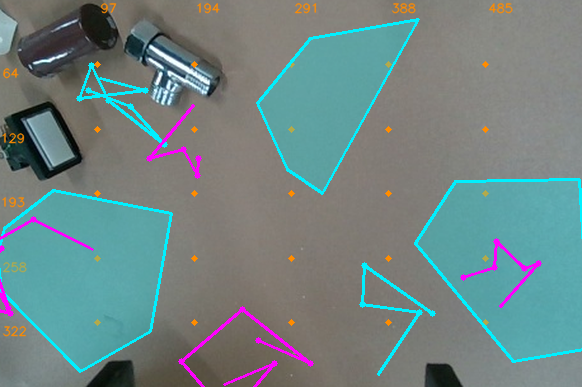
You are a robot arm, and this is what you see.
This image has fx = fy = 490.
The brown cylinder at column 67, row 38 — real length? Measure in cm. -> 6.7
